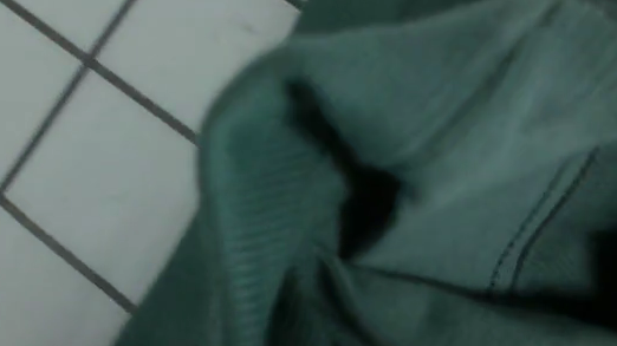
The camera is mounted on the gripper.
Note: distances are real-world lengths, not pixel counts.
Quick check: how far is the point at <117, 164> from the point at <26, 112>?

My estimate is 3.3 cm.

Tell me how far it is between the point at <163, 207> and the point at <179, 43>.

They're about 4.5 cm apart.

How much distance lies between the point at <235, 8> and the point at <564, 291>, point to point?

Just about 13.0 cm.

